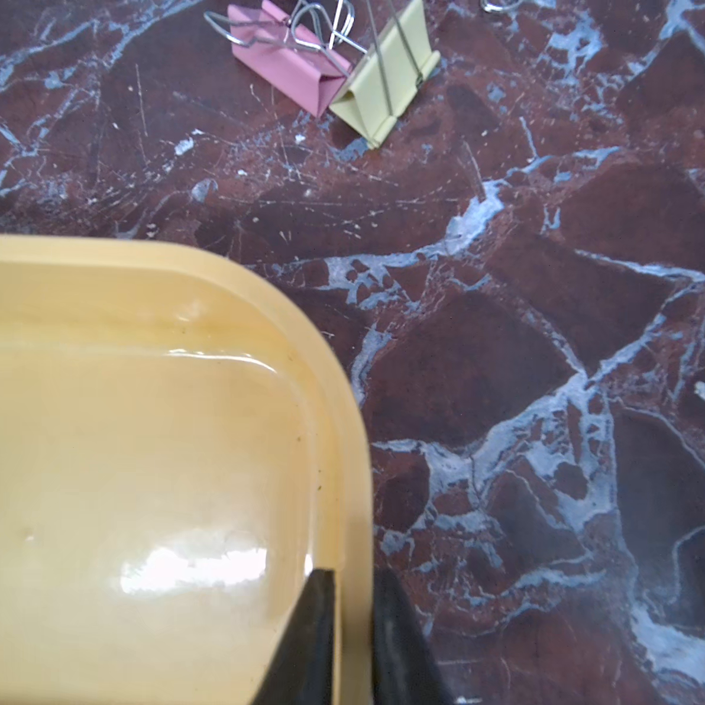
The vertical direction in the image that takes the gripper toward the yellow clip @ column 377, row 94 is up.
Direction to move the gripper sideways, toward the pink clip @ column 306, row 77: left.
